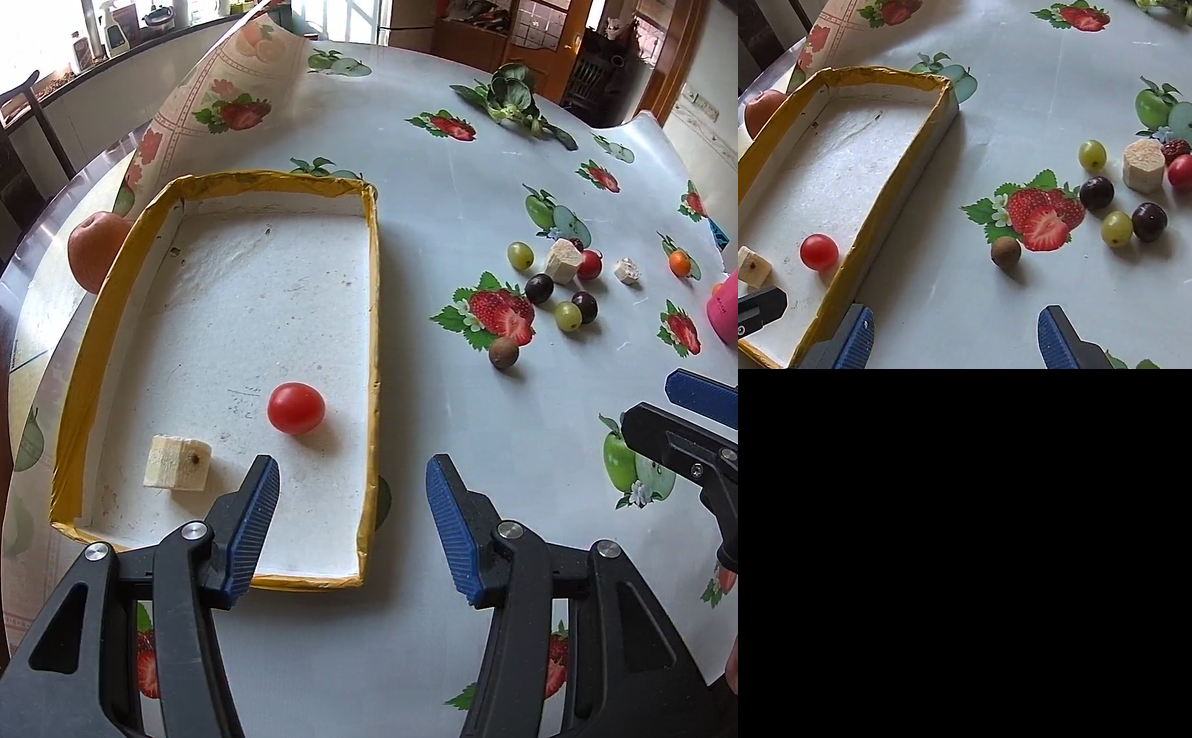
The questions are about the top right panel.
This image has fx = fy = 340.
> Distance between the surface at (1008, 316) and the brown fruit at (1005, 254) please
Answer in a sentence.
A straight line from the surface at (1008, 316) to the brown fruit at (1005, 254) would be 4.2 cm long.
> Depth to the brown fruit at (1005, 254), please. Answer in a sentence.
Measured from the camera, the brown fruit at (1005, 254) is 22.3 cm away.
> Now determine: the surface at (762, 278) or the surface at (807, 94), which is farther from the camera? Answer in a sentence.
Between the surface at (762, 278) and the surface at (807, 94), the more distant from the lens is the surface at (807, 94).
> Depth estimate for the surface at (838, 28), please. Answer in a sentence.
Relative to the camera, the surface at (838, 28) sits at a depth of 43.4 cm.
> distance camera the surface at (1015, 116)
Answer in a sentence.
Looking through the camera, the surface at (1015, 116) is about 32.1 cm away.
